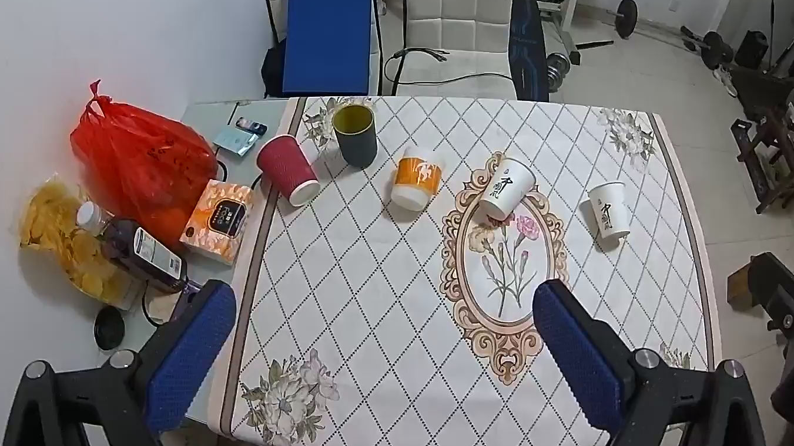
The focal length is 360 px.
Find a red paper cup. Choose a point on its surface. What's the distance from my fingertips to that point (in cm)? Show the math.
Where the fingertips would meet: at (382, 269), depth ~ 13.1 cm
Red paper cup: at (281, 159), depth ~ 58.4 cm
Forward = object depth - fingertip depth = 58.4 - 13.1 = 45.3 cm
Right of the fingertips ~ -17.0 cm
Down from the fingertips ~ -6.1 cm
Distance = sqrt(forward**2 + right**2 + down**2) = sqrt(45.3**2 + (-17.0)**2 + (-6.1)**2) = 48.8 cm
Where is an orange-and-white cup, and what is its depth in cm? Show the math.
Location: (418, 178)
Edge pixels: (410, 210), (425, 148)
Apparent size = sqrt((425 - 410)**2 + (210 - 148)**2) = 64 px
Actual size ~ 10.1 cm
Distance from the camera = focal length * actual size / apparent size = 360 * 10.1 / 64 = 56.8 cm
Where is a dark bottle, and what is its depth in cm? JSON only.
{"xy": [127, 244], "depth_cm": 41.4}
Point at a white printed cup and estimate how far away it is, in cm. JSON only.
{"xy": [607, 199], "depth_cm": 50.9}
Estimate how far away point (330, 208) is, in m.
0.61
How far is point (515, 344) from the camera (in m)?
0.46
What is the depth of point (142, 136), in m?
0.50
